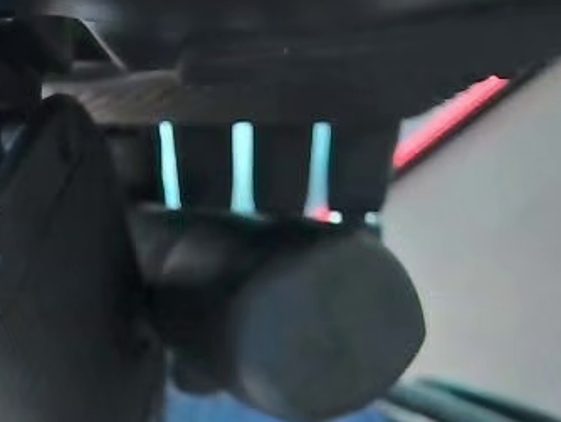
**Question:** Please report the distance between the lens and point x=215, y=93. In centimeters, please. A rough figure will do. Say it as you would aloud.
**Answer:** seven centimetres

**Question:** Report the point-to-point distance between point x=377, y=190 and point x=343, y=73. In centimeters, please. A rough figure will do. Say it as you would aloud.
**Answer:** five centimetres

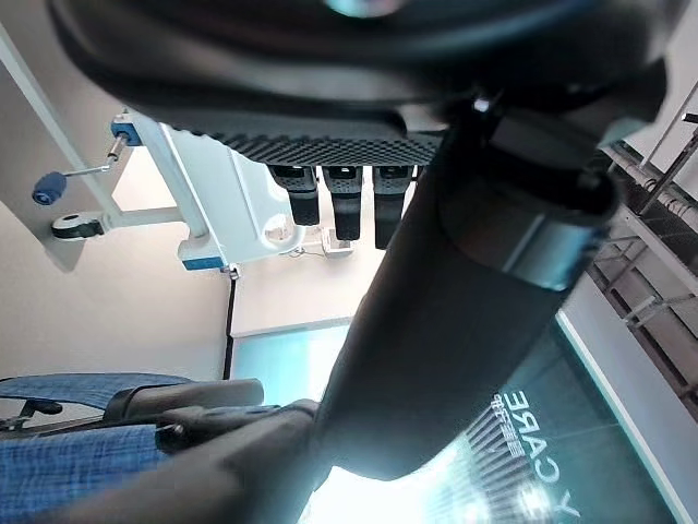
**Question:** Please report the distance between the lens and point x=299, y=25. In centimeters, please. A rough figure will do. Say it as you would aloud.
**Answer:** four centimetres

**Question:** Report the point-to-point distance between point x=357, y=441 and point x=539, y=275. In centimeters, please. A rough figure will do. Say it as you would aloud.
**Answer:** six centimetres

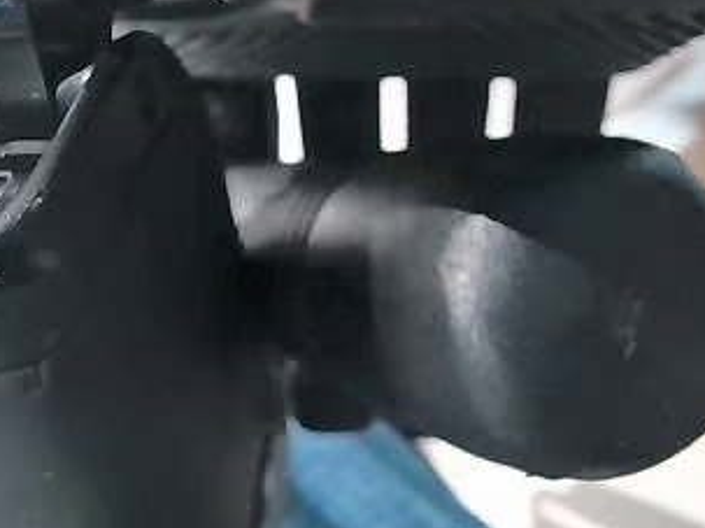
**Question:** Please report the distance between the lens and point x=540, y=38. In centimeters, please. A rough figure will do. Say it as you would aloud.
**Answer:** eight centimetres

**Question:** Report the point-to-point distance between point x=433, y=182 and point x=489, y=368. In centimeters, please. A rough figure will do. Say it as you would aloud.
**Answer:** two centimetres

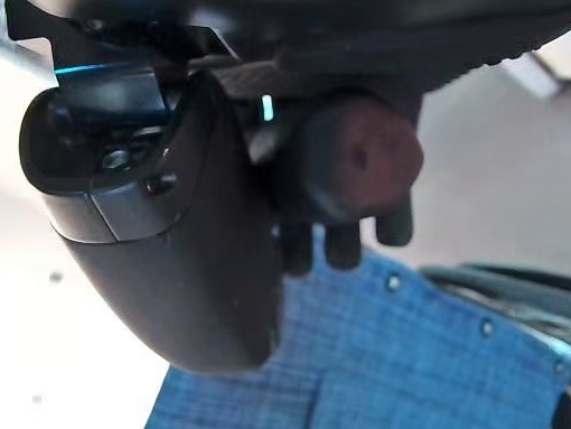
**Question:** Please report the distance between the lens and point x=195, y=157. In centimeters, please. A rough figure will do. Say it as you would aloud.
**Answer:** six centimetres

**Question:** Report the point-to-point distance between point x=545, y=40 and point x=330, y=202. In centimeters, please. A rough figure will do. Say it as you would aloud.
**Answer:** five centimetres

